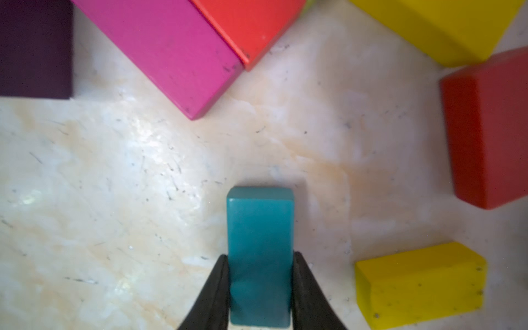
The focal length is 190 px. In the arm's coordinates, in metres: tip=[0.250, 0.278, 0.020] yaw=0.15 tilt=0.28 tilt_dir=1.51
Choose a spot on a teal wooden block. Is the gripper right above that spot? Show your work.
Teal wooden block: pixel (259, 228)
Where the gripper would land: (258, 264)
Error right in the picture ≈ -0.001 m
Error up in the picture ≈ 0.023 m
Picture right, in the arm's axes = (cos(yaw), sin(yaw)) = (cos(0.15), sin(0.15)) = (0.989, 0.149)
Picture up, in the arm's axes = (-sin(yaw), cos(yaw)) = (-0.149, 0.989)
Move = error right · picture right + error up · picture up = -0.001 · (0.989, 0.149) + 0.023 · (-0.149, 0.989) = (-0.004, 0.023) m
Goal = tip + move = (0.250, 0.278) + (-0.004, 0.023) = (0.246, 0.301) m
Length of the move = √((-0.004)² + 0.023²) = 0.023 m
Lined up (within 0.02 m)? 0.023 ≥ 0.02, so no
